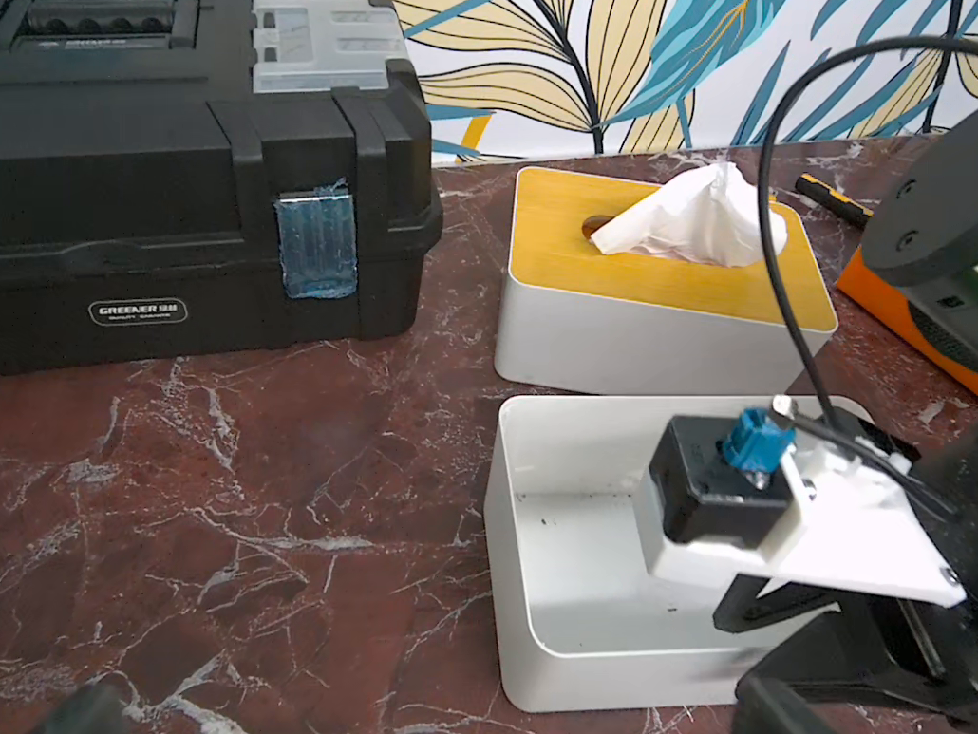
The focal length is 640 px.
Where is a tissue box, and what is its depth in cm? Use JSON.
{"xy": [613, 324], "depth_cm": 42.0}
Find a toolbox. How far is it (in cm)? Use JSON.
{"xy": [6, 181], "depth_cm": 34.5}
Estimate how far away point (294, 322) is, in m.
0.463
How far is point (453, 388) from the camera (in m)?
0.472
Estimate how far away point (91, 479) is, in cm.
40.8
